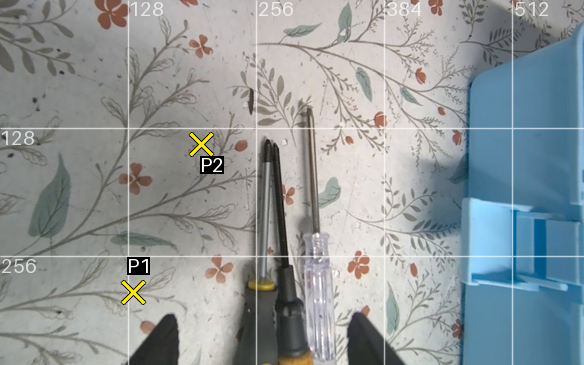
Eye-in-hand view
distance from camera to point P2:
15 cm
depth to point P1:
13 cm
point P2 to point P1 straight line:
8 cm
